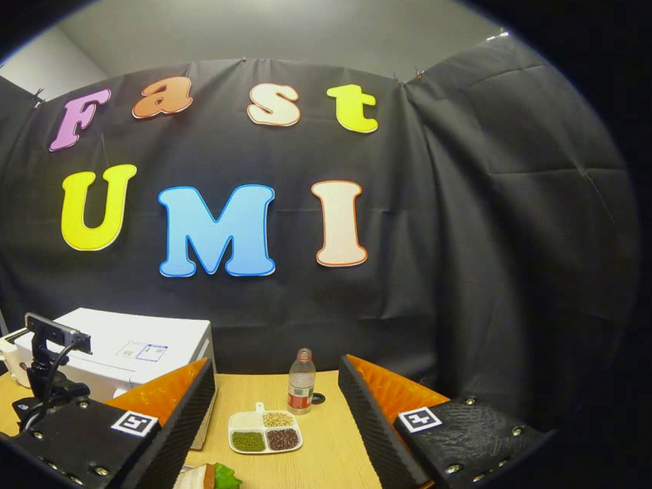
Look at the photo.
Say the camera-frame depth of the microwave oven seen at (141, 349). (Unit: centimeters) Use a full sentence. The camera's distance to the microwave oven seen at (141, 349) comes out to 30.4 centimeters.
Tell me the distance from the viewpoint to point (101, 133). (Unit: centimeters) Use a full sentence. Measured from the camera, point (101, 133) is 49.4 centimeters away.
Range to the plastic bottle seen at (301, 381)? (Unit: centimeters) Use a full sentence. From the viewpoint of this photo, the plastic bottle seen at (301, 381) is 45.0 centimeters away.
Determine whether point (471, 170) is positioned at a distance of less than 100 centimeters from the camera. yep
